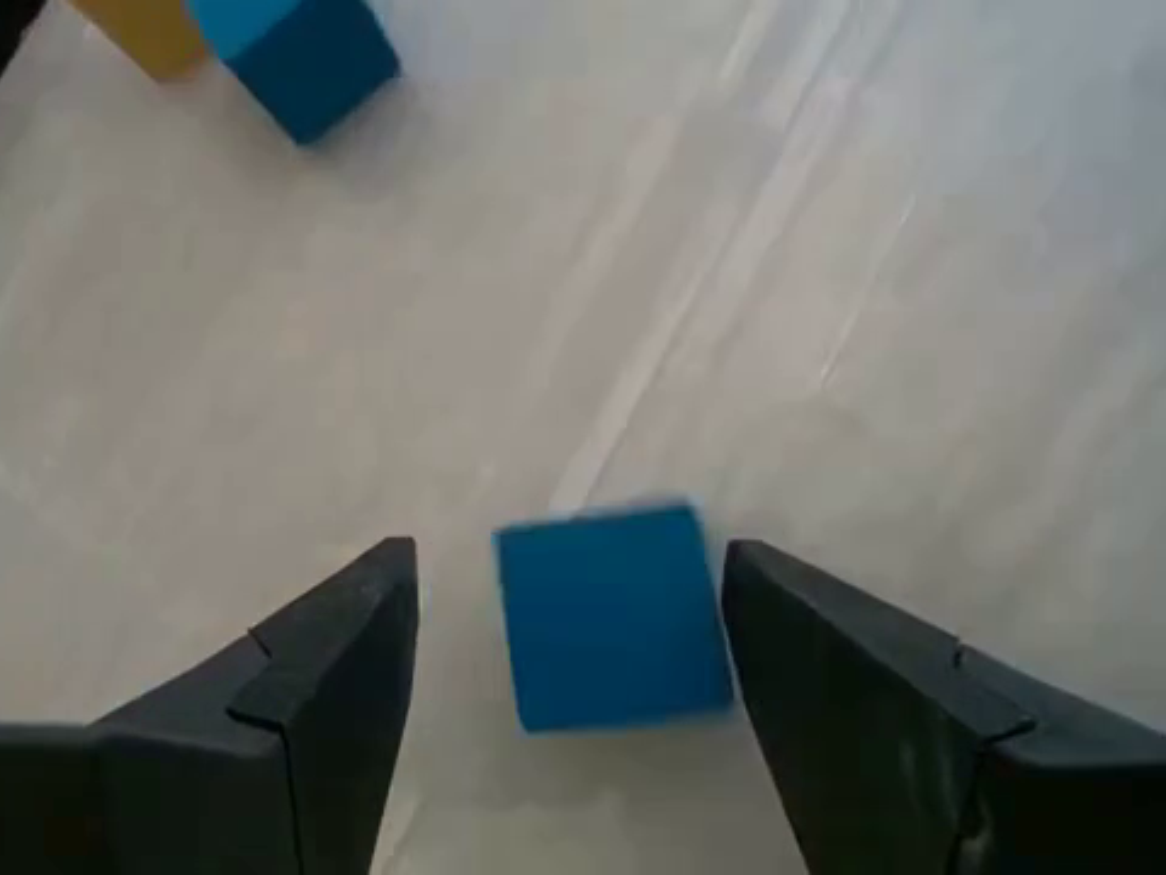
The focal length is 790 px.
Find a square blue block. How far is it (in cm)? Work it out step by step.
Location: (620, 664)
Edges: (598, 513), (628, 723)
Span in pixels = sqrt((628 - 598)^2 + (723 - 513)^2) = 212 px
Actual span: about 3.1 cm
Distance from the camera = focal length * actual span / span in pixels = 790 * 3.1 / 212 = 11.6 cm
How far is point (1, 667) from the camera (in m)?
0.174
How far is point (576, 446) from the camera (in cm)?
14.9
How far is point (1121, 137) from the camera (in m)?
0.134
